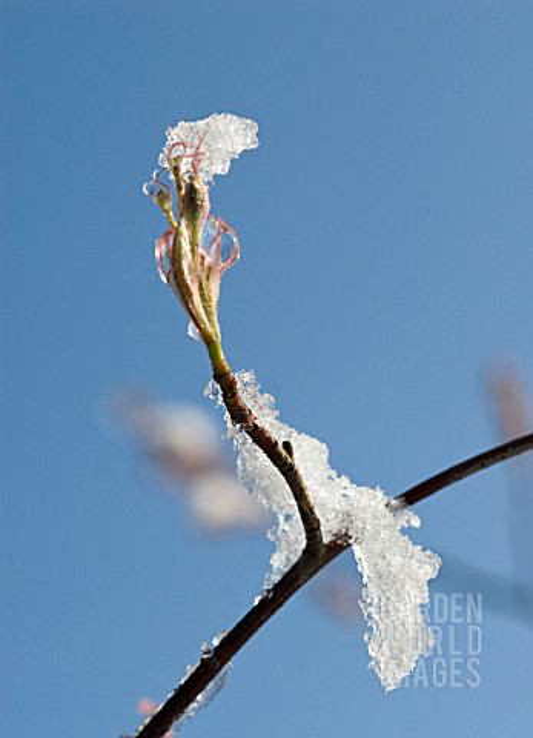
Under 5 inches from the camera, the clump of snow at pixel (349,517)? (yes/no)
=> no
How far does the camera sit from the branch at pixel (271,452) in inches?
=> It's about 8.6 inches away.
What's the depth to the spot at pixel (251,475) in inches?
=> It's about 9.6 inches away.
